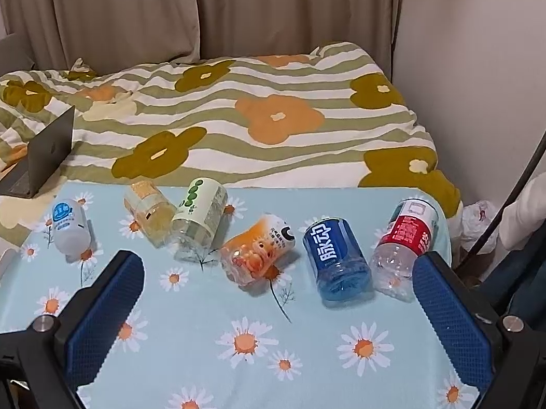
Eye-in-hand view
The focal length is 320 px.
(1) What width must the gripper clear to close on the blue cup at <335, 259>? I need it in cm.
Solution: 5.9
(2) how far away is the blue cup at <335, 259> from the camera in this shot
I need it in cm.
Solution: 34.2
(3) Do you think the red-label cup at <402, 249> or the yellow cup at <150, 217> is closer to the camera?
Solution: red-label cup
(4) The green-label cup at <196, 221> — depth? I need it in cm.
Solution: 39.9
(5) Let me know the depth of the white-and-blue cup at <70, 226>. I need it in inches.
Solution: 15.4
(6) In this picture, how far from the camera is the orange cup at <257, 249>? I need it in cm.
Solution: 36.7
